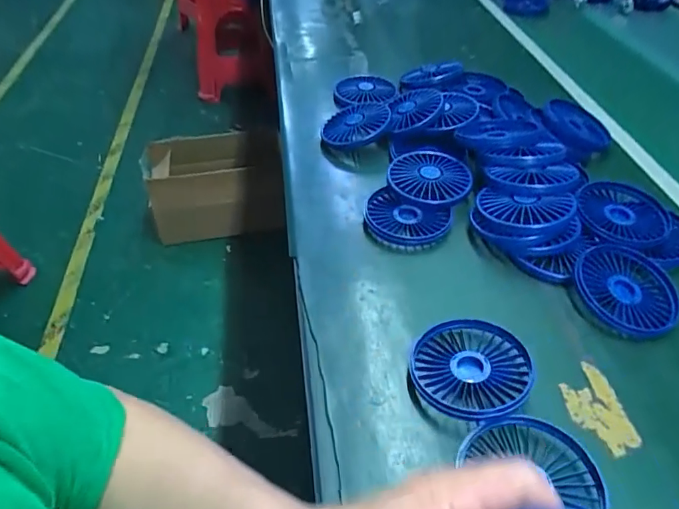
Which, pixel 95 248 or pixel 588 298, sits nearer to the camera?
pixel 588 298

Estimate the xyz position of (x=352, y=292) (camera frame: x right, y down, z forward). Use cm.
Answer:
(1.2, 3.4, 43.5)

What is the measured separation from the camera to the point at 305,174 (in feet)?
1.805

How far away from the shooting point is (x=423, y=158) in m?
0.517

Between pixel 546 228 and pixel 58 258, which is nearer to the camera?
pixel 546 228

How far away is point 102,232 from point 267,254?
1.600 ft

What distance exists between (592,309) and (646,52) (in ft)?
2.710

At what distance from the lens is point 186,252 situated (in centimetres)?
134.4

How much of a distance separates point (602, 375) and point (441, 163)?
0.833 feet

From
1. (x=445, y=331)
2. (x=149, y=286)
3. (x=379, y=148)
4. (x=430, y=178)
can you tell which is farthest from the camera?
(x=149, y=286)

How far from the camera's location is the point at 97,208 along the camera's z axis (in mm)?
1422

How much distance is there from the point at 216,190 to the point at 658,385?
3.560 feet

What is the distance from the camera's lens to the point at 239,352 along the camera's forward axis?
3.726ft

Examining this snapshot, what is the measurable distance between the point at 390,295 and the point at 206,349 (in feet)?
2.794

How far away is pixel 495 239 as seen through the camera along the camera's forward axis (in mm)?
441

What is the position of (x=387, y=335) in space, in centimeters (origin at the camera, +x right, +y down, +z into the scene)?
(3.9, 6.6, 38.9)

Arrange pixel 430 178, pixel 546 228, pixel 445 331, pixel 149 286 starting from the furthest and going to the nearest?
pixel 149 286 > pixel 430 178 > pixel 546 228 > pixel 445 331

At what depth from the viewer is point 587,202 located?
47.6 centimetres

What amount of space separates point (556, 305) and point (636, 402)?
9.6cm

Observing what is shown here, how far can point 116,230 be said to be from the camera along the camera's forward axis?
54.44 inches

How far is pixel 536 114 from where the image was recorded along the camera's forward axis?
1.889 ft

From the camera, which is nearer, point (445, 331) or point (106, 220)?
point (445, 331)

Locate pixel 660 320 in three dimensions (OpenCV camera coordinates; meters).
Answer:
(0.267, 0.055, 0.398)
